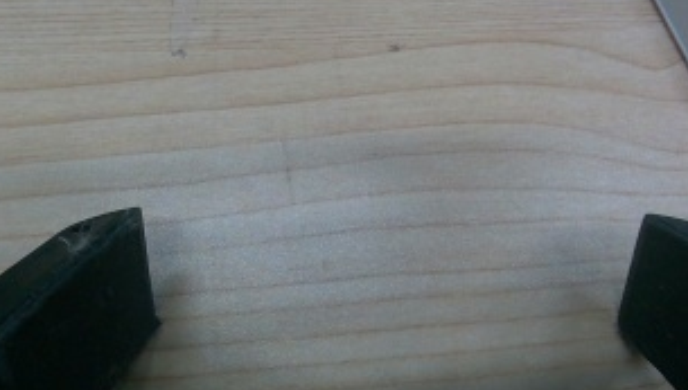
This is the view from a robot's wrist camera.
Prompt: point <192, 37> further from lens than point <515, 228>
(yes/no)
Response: Yes.

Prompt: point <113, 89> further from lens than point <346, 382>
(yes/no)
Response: Yes.

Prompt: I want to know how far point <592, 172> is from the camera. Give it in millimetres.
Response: Roughly 111 mm from the viewpoint.

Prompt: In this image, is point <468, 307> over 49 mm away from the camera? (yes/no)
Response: Yes.

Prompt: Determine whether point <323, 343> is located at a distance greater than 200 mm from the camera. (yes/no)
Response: No.

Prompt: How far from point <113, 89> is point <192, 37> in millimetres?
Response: Roughly 24 mm in a straight line.

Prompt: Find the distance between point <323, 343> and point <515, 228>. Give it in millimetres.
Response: 47 mm or so.

